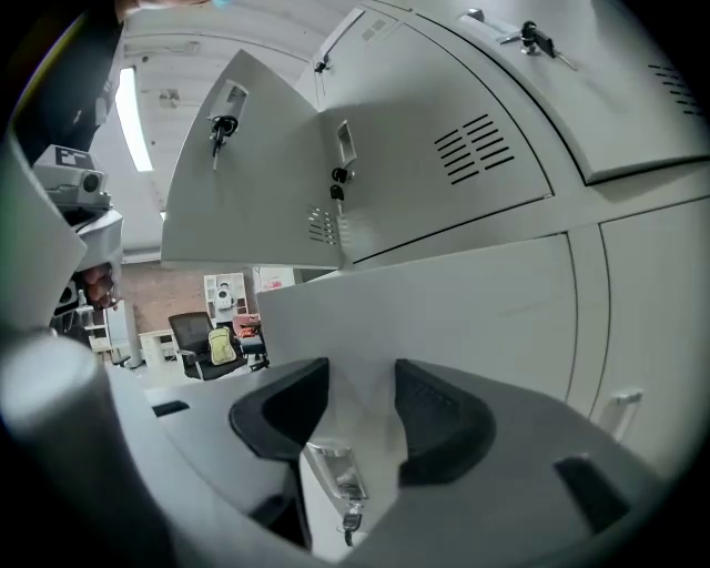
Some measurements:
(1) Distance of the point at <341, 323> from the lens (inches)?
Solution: Around 4 inches.
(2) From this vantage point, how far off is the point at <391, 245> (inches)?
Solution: Close to 9 inches.
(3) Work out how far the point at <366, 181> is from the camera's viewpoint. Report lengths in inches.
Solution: About 9 inches from the camera.
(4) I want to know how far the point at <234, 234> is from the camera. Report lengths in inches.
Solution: I'd say 5 inches.
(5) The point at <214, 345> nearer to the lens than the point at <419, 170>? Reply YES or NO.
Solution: NO.
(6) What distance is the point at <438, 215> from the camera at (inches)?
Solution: Roughly 6 inches from the viewpoint.
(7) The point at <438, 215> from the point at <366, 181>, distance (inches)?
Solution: 5 inches
